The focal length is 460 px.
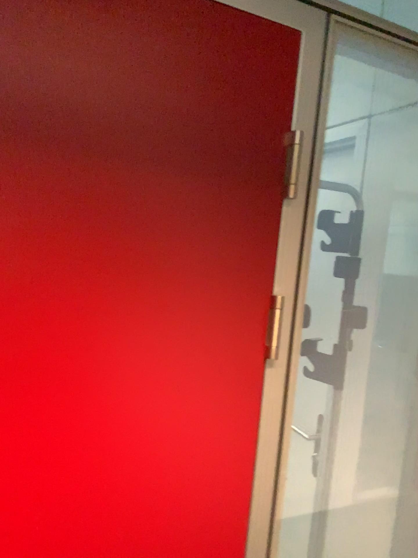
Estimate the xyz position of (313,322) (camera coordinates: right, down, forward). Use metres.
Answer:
(0.40, 0.19, 1.76)

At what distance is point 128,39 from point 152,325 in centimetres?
45

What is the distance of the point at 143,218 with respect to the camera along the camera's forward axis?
75cm

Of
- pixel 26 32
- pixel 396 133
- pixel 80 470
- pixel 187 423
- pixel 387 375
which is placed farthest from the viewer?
pixel 387 375

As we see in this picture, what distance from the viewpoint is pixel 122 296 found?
751 mm

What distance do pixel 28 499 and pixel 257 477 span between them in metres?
0.42

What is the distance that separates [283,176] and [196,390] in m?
0.42

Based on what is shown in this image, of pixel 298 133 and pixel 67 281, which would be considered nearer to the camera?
pixel 67 281

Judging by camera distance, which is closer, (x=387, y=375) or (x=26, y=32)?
(x=26, y=32)

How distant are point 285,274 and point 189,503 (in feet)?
1.50

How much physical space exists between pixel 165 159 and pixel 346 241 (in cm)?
99

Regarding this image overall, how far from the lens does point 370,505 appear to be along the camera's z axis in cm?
114

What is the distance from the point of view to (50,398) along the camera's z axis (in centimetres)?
72

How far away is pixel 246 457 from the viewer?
89 centimetres

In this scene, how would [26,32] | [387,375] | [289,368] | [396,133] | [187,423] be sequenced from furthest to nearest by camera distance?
[387,375] → [396,133] → [289,368] → [187,423] → [26,32]

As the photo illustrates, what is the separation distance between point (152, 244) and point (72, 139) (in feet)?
0.66

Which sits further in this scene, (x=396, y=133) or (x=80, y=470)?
(x=396, y=133)

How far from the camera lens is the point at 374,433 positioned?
4.45ft

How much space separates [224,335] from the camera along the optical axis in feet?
2.75

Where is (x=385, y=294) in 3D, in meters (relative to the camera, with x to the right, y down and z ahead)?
(0.42, 0.05, 1.11)

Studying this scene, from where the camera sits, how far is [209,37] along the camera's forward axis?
766 millimetres

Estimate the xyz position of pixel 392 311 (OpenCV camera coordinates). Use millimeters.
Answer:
(445, 94, 1119)

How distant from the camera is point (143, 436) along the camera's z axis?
31.2 inches
